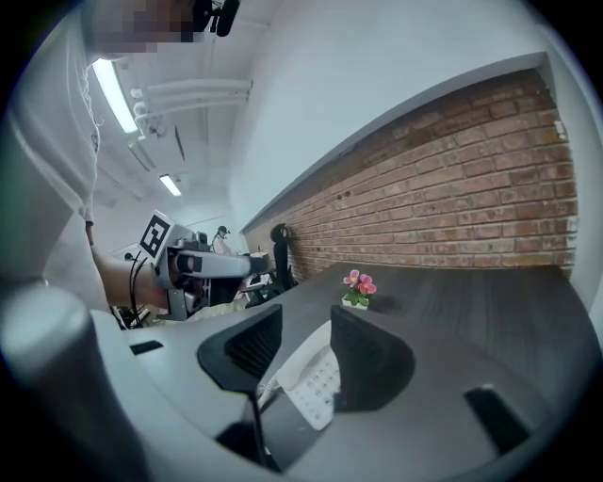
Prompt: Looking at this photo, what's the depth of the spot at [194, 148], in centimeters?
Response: Roughly 205.1 cm.

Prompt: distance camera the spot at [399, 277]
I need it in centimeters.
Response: Roughly 55.4 cm.

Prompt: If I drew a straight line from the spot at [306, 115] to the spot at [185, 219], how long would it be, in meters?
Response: Roughly 4.616 m.

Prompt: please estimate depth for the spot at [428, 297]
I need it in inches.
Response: Roughly 14.3 in.

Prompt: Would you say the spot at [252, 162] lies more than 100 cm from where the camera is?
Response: Yes.

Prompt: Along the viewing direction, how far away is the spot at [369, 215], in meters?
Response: Roughly 0.733 m.

